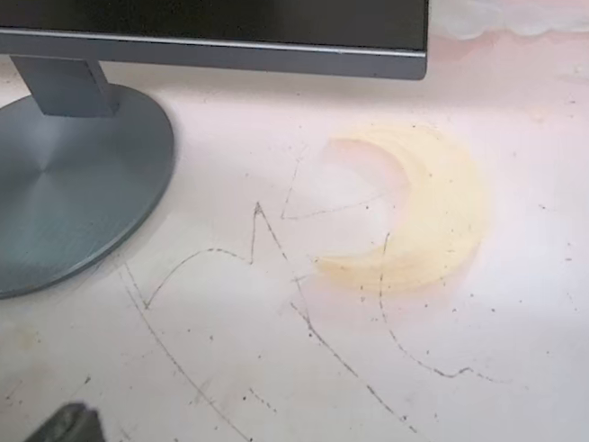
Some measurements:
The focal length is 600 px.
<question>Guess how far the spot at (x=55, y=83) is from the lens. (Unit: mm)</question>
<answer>Around 513mm</answer>
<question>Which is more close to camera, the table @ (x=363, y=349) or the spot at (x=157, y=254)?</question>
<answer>The table @ (x=363, y=349)</answer>
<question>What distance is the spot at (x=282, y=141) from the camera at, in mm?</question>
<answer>Around 507mm</answer>
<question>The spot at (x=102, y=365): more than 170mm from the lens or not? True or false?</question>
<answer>True</answer>
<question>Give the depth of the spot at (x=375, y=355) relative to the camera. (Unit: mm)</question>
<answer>Around 389mm</answer>
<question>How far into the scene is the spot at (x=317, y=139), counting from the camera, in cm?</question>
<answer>Around 50.3cm</answer>
